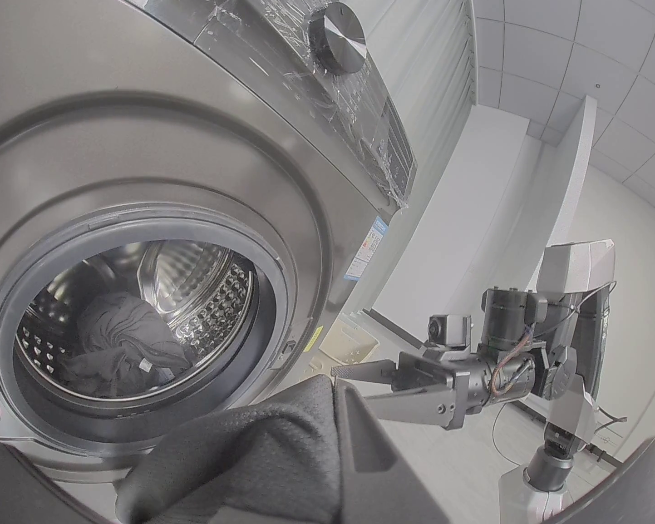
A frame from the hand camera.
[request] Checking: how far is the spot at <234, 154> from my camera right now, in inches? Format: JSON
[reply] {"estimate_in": 6}
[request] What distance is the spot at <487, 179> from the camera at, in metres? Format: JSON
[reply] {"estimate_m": 2.11}
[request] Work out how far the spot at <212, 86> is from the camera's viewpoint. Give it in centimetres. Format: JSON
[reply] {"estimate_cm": 11}
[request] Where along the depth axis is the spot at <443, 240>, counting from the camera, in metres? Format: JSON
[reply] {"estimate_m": 2.26}
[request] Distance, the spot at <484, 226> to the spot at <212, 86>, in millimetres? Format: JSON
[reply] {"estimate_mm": 2608}
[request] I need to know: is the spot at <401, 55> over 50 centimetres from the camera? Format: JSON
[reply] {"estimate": true}
